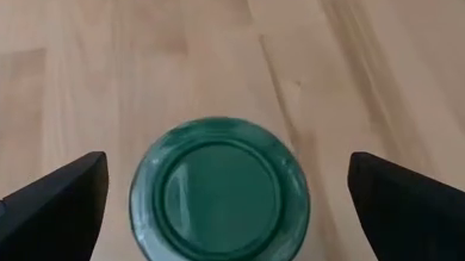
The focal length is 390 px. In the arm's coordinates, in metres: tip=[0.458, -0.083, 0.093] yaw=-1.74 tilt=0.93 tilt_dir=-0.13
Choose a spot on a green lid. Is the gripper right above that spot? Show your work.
Green lid: at (219, 200)
Spot straight below the gripper: (228, 175)
Offset right in the image ≈ -0.002 m
Offset up in the image ≈ -0.012 m
Image right, in the arm's axes = (cos(yaw), sin(yaw)) = (cos(-1.74), sin(-1.74)) = (-0.168, -0.986)
Image up, in the arm's axes = (-sin(yaw), cos(yaw)) = (0.986, -0.168)
Move = offset right × image right + offset up × image up = -0.002 × (-0.168, -0.986) + (-0.012) × (0.986, -0.168) = (-0.011, 0.004) m
Goal = tip + move = (0.458, -0.083) + (-0.011, 0.004) = (0.447, -0.079) m
Distance to move = √((-0.011)² + 0.004²) = 0.012 m
Lined up (within 0.02 m)? 0.012 < 0.02, so yes
